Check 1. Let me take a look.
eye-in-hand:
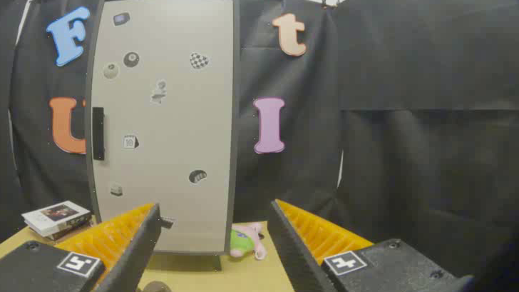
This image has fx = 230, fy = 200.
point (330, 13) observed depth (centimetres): 117
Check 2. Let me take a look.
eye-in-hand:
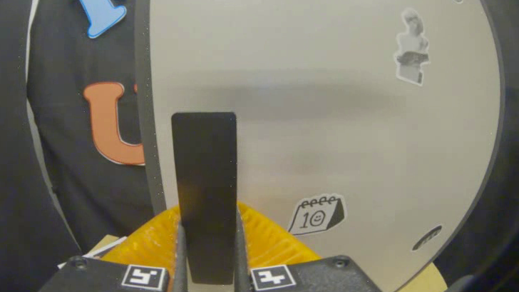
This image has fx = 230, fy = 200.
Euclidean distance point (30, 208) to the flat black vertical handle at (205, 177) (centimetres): 107
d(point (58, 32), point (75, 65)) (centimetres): 23
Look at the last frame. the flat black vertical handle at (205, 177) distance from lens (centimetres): 11
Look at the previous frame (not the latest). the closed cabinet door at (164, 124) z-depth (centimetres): 49
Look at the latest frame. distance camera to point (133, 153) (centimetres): 74
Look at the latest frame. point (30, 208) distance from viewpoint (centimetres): 59
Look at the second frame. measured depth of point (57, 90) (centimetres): 64
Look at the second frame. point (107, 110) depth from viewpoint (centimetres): 70
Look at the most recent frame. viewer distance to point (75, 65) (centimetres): 64
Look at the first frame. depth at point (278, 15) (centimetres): 111
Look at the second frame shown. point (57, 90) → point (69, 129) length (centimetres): 20
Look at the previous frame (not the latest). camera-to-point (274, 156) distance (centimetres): 125
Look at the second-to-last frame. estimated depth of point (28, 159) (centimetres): 82
